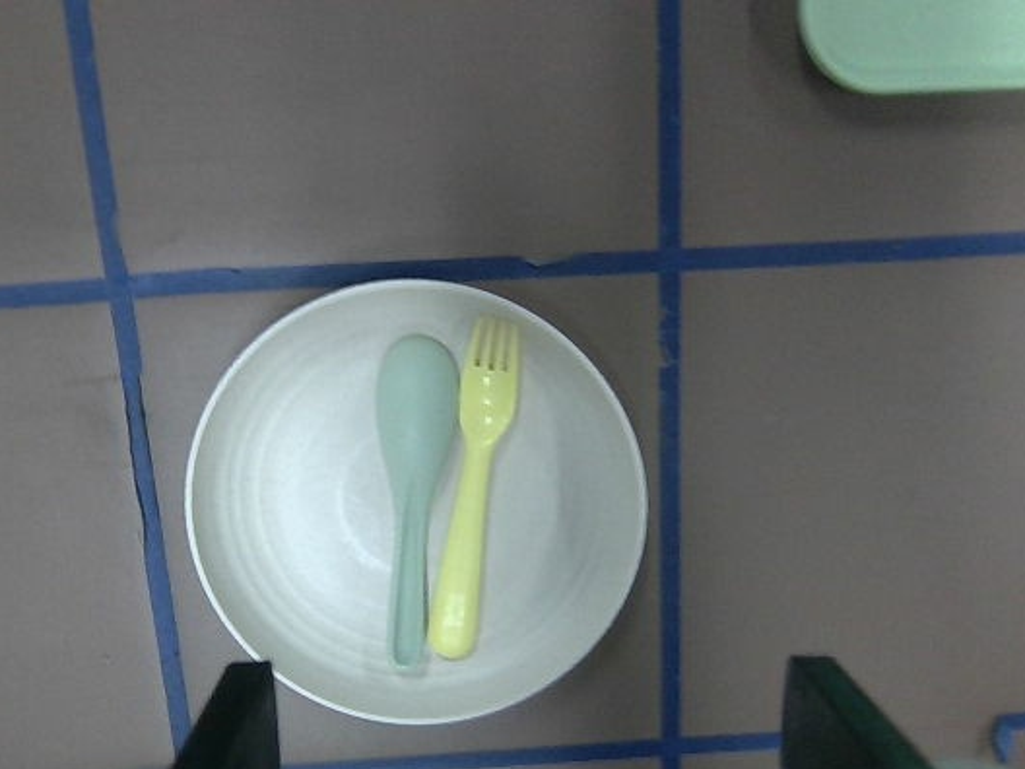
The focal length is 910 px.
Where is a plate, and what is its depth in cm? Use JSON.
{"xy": [286, 484], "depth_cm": 41.7}
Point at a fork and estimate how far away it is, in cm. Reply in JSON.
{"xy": [494, 358], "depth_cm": 39.8}
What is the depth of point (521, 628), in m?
0.437
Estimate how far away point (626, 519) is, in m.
0.429
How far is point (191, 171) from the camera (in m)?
0.384
